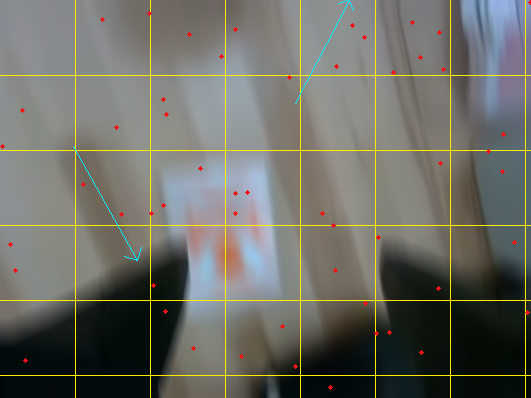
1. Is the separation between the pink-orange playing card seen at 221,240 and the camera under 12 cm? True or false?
False.
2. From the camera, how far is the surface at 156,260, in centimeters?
9.4 cm.
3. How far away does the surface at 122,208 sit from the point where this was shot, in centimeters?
22.8 cm.
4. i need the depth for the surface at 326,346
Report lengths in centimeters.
28.0 cm.
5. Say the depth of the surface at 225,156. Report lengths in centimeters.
24.5 cm.
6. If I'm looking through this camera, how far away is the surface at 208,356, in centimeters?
25.4 cm.
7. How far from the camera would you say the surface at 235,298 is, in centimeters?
25.5 cm.
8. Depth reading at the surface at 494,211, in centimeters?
28.9 cm.
